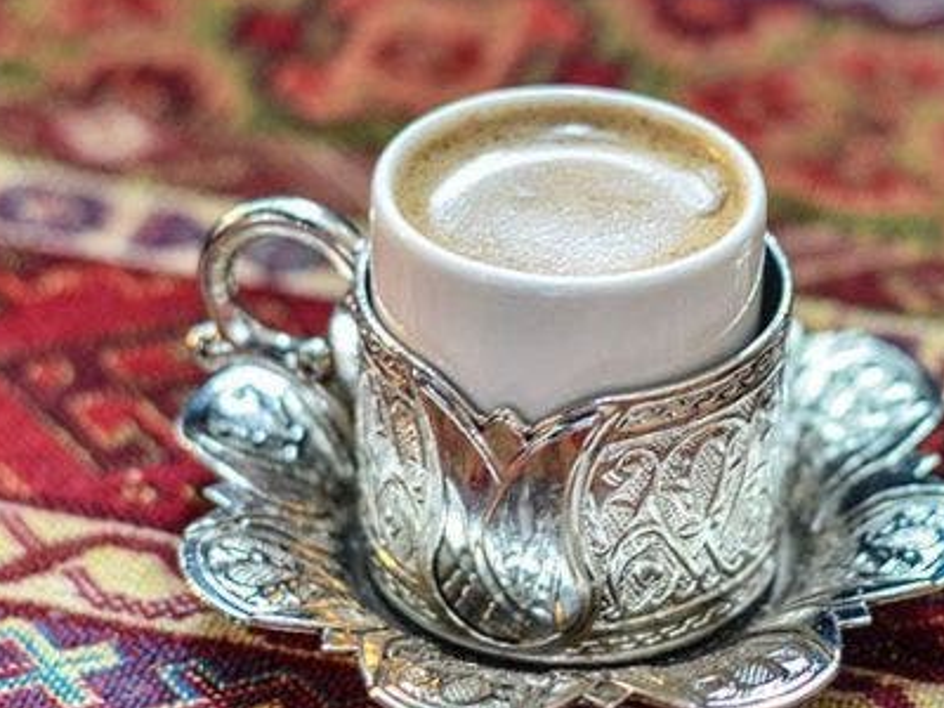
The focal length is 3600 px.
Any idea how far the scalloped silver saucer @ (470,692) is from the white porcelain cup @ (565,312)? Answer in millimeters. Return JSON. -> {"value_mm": 54}
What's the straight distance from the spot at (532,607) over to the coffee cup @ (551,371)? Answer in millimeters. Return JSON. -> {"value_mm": 37}
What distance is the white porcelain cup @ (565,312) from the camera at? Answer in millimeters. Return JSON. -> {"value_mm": 493}
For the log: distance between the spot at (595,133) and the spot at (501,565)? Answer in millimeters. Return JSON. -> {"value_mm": 71}
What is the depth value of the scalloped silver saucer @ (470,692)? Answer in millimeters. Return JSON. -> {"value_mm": 496}
